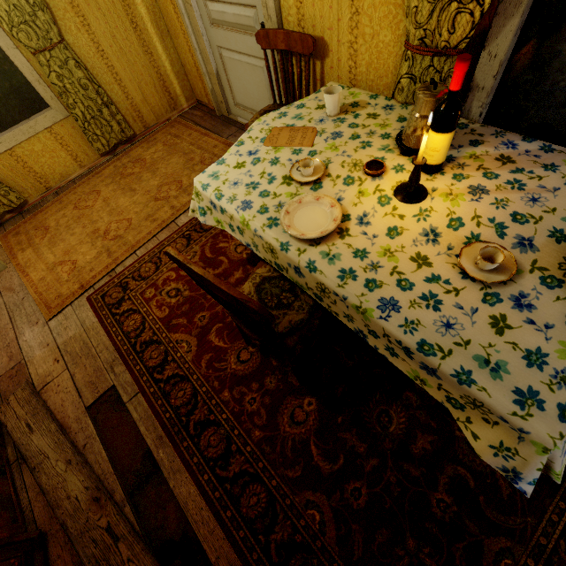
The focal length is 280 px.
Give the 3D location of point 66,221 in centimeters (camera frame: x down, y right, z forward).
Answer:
(-68, -241, 315)

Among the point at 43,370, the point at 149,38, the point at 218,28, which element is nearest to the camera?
the point at 43,370

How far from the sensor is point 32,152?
3182 mm

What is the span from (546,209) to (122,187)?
3.74m

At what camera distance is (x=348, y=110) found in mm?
1813

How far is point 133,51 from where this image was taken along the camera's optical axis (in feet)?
10.8

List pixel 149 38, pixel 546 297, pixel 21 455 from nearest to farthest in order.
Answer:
pixel 546 297 < pixel 21 455 < pixel 149 38

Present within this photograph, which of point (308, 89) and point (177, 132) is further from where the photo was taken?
point (177, 132)

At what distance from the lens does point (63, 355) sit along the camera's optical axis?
227 centimetres

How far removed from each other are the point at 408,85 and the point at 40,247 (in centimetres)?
366

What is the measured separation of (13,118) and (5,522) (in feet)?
11.9

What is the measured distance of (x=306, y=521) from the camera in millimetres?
1475

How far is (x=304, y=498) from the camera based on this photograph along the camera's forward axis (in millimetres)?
1525

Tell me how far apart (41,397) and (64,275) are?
3.77ft

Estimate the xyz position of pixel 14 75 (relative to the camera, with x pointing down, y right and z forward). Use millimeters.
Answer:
(-2081, -2693, 2840)

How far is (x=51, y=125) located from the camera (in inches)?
125

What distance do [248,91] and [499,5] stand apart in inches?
97.9

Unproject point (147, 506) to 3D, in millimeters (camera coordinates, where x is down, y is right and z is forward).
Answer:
(1308, -795, 1658)

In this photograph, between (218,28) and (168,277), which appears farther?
(218,28)

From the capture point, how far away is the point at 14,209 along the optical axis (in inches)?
132

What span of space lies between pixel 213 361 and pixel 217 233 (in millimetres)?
1210

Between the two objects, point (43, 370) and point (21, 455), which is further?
point (43, 370)

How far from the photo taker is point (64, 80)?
2938mm
